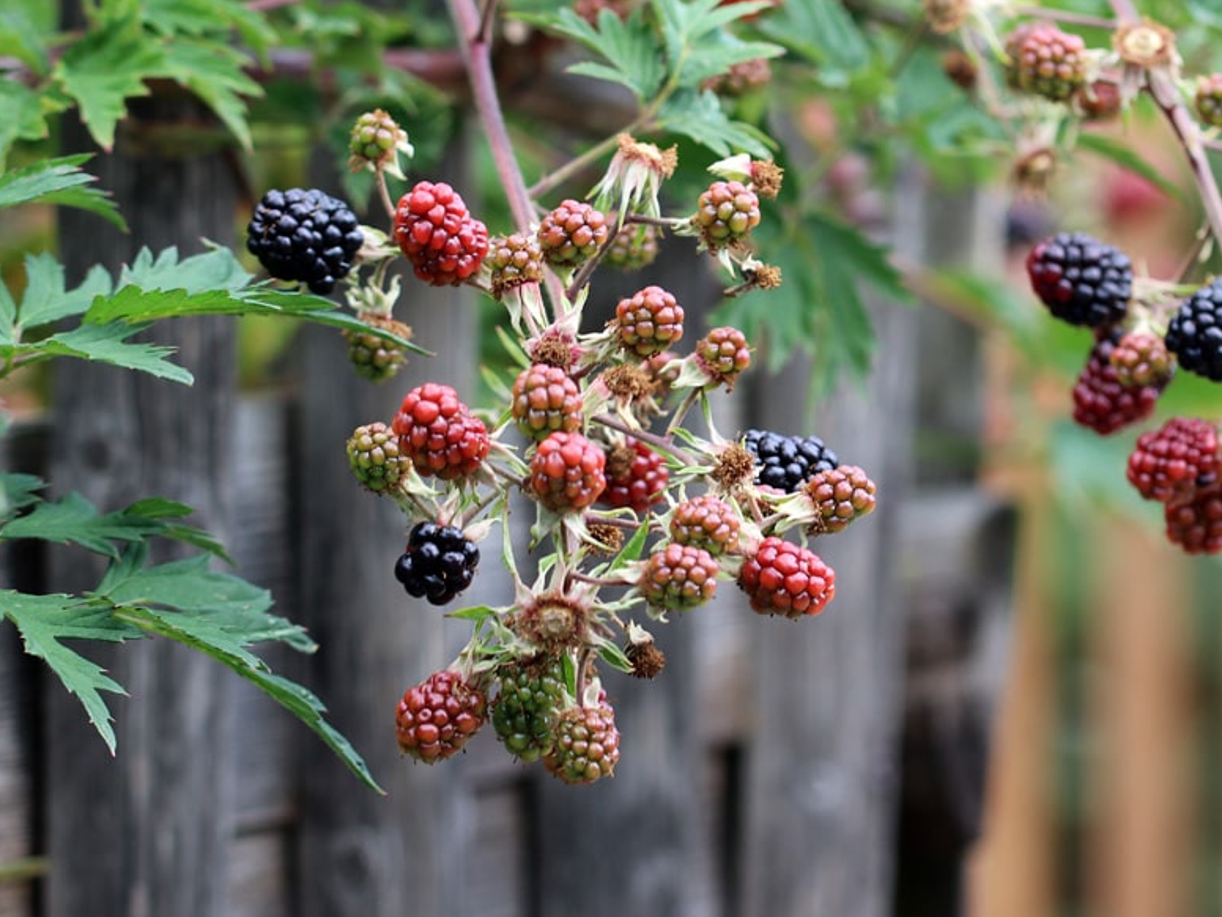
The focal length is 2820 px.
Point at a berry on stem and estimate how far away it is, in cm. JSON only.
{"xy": [1081, 279], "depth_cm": 54.3}
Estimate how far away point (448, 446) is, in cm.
46.2
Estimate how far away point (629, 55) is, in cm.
53.2
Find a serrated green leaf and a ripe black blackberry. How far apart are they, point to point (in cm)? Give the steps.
Serrated green leaf: pixel (51, 640), depth ~ 49.8 cm
Ripe black blackberry: pixel (304, 237), depth ~ 49.4 cm
Difference in the image plane ~ 8.4 cm
Depth difference = 49.8 - 49.4 = 0.4 cm
Distance = sqrt(difference in the image plane**2 + depth difference**2) = sqrt(8.4**2 + 0.4**2) = 8.4 cm
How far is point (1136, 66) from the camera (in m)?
0.552
